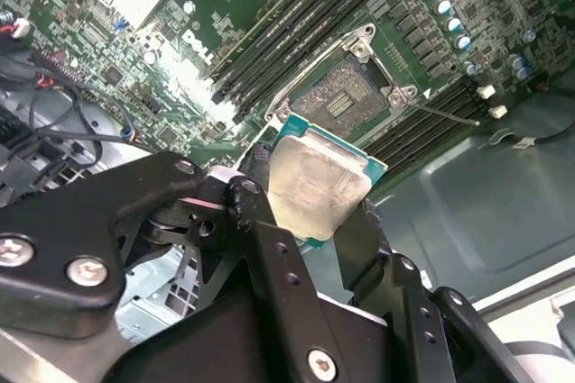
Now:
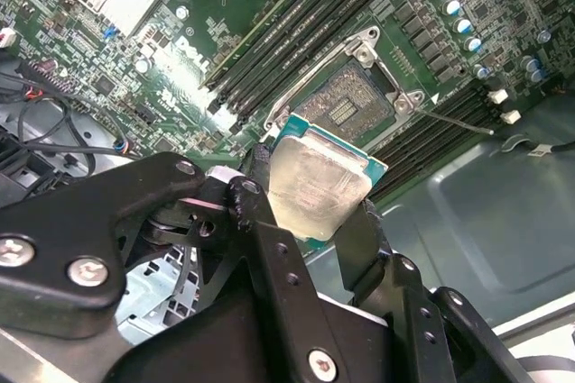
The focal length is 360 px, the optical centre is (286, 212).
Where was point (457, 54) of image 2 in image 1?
[448, 51]
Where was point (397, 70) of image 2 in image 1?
[392, 66]
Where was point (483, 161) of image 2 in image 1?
[472, 154]
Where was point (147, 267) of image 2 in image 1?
hidden
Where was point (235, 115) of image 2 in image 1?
[237, 106]
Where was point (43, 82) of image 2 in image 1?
[55, 71]
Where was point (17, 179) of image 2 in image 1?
[30, 163]
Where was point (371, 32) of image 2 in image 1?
[367, 29]
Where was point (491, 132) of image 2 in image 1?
[478, 123]
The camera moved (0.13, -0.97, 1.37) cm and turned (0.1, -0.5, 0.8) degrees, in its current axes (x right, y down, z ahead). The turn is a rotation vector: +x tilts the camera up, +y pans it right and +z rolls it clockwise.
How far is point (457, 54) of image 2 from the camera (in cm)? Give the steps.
Same point in image 1: (448, 51)
Lens distortion: small
With the camera's turn undone = (448, 51) rotated by (-0.1, 0.5, -0.8) degrees = (449, 49)
Shift in x = 449 − 457 = -8 px, too small to triangulate
Estimated depth ≈ 23.8 cm
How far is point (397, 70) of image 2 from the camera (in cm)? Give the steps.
Same point in image 1: (392, 66)
Lens distortion: small
With the camera's turn undone = (392, 66) rotated by (-0.1, 0.5, -0.8) degrees = (393, 65)
Shift in y = 65 − 70 = -5 px, too small to triangulate
Estimated depth ≈ 24.5 cm
